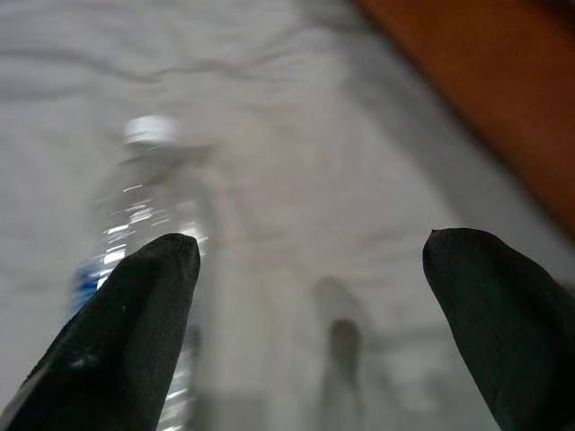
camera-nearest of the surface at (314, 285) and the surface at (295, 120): The surface at (314, 285)
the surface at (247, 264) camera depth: 7.2 inches
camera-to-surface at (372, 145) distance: 7.8 inches
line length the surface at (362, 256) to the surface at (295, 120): 3.3 inches
